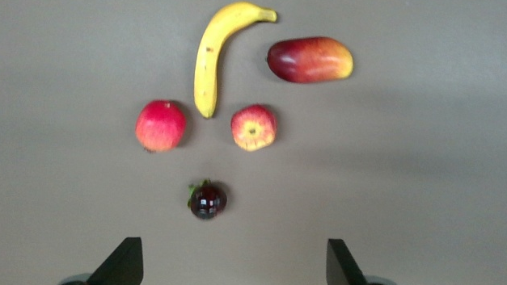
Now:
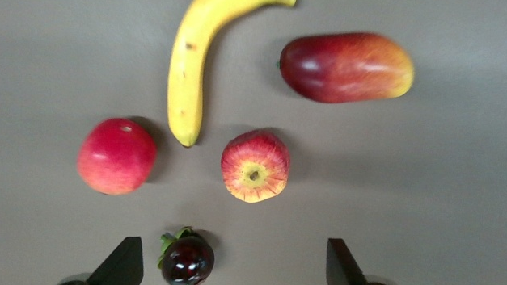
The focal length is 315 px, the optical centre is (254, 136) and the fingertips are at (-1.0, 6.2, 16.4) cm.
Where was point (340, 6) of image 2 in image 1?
[305, 21]
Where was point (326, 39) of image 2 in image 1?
[295, 41]
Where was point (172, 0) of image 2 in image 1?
[195, 21]
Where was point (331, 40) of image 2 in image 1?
[298, 42]
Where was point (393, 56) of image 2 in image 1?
[337, 50]
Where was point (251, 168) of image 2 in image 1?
[250, 126]
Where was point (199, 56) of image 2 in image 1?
[215, 55]
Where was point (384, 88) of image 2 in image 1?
[334, 72]
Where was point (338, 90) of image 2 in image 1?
[305, 73]
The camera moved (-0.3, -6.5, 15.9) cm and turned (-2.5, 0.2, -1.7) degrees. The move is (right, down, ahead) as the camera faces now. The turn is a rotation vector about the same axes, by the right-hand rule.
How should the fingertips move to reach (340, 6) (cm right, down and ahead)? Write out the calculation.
In image 1: (305, 21)
Lens distortion: small
Without the rotation = (305, 21) rotated by (2.5, -0.2, 1.7) degrees = (308, 7)
Disparity in x = 308 − 340 = -32 px
Pixels from centre = 308 − 254 = 54 px
Depth = (focal length × move right − pixels from centre × move ahead) ÷ disparity = (315 × (-0.3) − 54 × 15.9) ÷ (-32) = (-94.5 − 858.6) ÷ (-32) = -953.1 ÷ (-32) = 29.8 cm
Right of the camera ≈ 8.3 cm
Down from the camera ≈ -12.4 cm
Offset = (right, down, depth) − fingertips = (8.3, -12.4, 29.8) − (-1.0, 6.2, 16.4) = (9.3, -18.6, 13.4) cm
Between the fingers? no
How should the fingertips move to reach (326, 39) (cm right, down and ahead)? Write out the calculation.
In image 1: (295, 41)
Lens distortion: small
Without the rotation = (295, 41) rotated by (2.5, -0.2, 1.7) degrees = (298, 27)
Disparity in x = 298 − 326 = -28 px
Pixels from centre = 298 − 254 = 44 px
Depth = (focal length × move right − pixels from centre × move ahead) ÷ disparity = (315 × (-0.3) − 44 × 15.9) ÷ (-28) = (-94.5 − 699.6) ÷ (-28) = -794.1 ÷ (-28) = 28.4 cm
Right of the camera ≈ 6.6 cm
Down from the camera ≈ -8.9 cm
Offset = (right, down, depth) − fingertips = (6.6, -8.9, 28.4) − (-1.0, 6.2, 16.4) = (7.6, -15.1, 12.0) cm
Between the fingers? no
